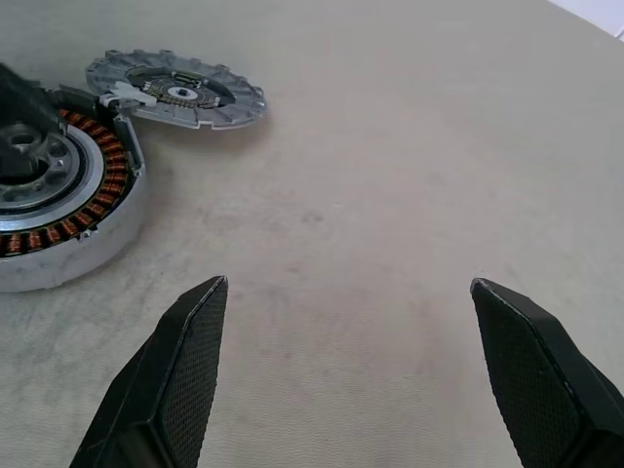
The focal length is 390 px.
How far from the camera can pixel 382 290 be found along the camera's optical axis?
0.18 meters

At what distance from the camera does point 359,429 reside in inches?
5.60

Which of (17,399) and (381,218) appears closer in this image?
(17,399)

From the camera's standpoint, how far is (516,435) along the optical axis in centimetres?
7.9

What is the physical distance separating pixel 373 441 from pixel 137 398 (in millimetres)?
107

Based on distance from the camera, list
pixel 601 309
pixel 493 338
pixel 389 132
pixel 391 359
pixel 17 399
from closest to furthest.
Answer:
1. pixel 493 338
2. pixel 17 399
3. pixel 391 359
4. pixel 601 309
5. pixel 389 132

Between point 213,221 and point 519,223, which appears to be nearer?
point 213,221

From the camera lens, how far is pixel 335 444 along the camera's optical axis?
0.14 m

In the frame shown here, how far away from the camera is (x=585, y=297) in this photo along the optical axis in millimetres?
210

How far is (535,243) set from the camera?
0.746 feet

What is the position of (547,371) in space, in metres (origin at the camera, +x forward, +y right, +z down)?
(0.069, 0.044, 0.025)

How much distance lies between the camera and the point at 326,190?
0.699ft

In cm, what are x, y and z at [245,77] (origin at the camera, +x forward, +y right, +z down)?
(25.6, -4.1, -10.5)

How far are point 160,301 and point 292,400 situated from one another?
6.5cm

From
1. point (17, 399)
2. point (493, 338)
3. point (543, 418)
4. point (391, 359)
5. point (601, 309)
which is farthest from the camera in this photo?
point (601, 309)

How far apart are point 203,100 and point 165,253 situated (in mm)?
92

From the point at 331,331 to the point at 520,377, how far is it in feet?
0.30

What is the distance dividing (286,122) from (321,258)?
10.0 centimetres

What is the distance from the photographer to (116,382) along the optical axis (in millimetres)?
65

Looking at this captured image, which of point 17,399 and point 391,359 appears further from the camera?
point 391,359

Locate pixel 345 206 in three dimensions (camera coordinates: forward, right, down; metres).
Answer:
(0.209, 0.021, -0.015)

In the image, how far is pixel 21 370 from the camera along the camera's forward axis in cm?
12.9

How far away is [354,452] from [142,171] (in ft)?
0.45
